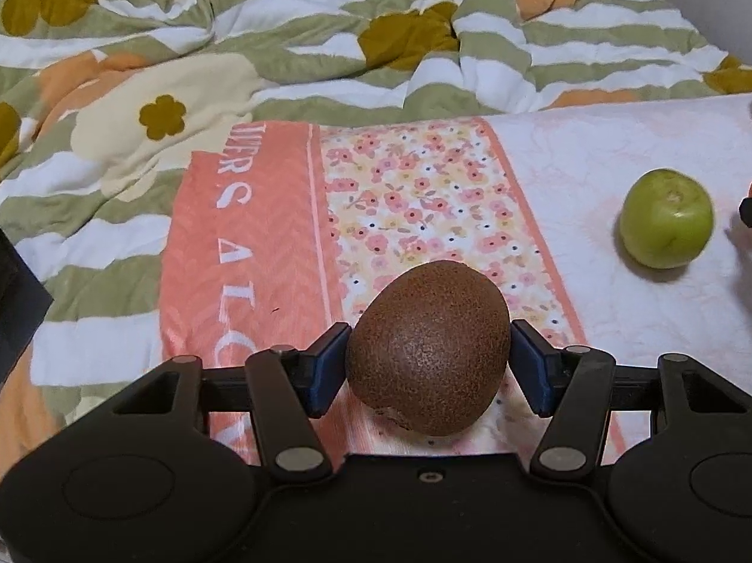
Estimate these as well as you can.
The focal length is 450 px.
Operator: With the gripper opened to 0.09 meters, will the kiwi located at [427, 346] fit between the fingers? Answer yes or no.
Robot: yes
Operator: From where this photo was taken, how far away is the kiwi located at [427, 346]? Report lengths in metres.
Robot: around 0.124 meters
